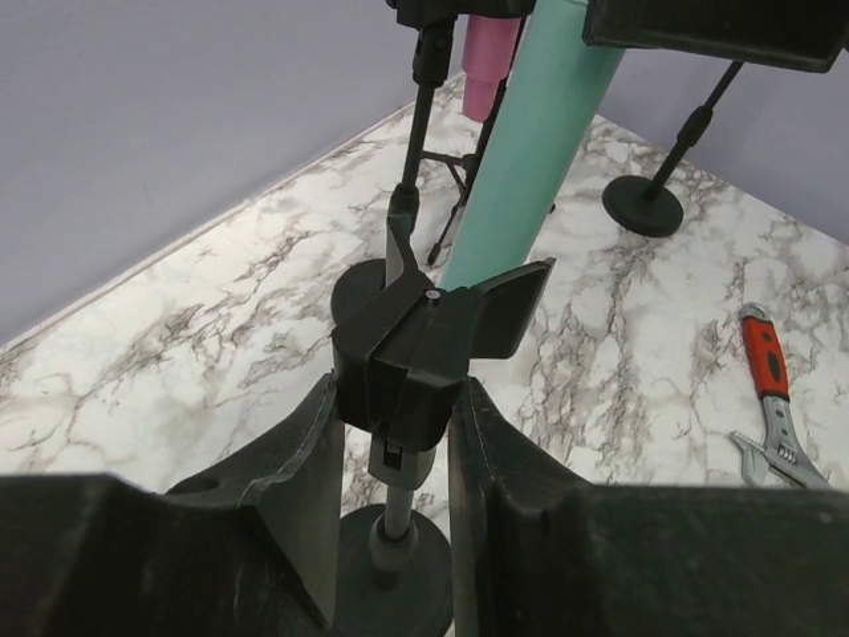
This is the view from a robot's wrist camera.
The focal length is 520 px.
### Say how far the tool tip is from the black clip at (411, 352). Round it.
Around 3 centimeters.

